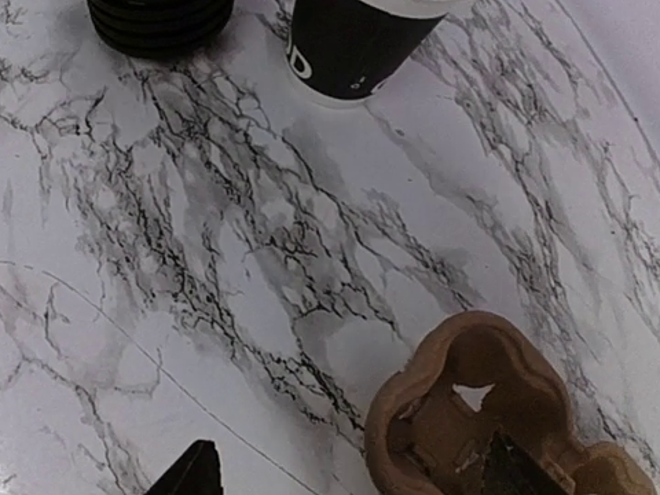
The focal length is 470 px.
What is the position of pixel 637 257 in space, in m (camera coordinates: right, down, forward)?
(0.250, 0.011, 0.331)

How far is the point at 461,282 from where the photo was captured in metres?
0.271

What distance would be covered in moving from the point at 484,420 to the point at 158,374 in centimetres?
17.2

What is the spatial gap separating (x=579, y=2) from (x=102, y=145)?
0.496m

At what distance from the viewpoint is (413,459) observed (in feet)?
0.729

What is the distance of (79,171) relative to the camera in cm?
22.3

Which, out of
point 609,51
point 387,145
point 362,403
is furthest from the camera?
point 609,51

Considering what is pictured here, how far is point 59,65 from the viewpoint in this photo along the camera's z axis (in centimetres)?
23.6

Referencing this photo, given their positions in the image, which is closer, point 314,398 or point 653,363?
point 314,398

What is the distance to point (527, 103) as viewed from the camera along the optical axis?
0.344m

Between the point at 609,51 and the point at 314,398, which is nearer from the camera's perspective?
the point at 314,398

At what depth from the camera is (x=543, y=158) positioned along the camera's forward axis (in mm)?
329

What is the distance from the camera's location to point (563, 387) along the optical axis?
21.8 cm

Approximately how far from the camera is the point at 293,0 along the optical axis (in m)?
0.305

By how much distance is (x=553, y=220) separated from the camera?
1.020 ft

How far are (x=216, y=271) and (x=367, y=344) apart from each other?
0.279 feet

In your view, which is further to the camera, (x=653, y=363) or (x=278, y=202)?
(x=653, y=363)

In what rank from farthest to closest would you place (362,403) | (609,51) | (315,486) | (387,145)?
(609,51) > (387,145) > (362,403) > (315,486)

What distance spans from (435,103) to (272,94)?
0.372ft

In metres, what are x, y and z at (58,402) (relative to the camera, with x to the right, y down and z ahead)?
(-0.125, 0.072, 0.187)

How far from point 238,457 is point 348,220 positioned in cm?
13.7

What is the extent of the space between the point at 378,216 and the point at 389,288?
4.2cm

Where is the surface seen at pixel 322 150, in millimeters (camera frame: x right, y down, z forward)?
(-4, -56, 271)
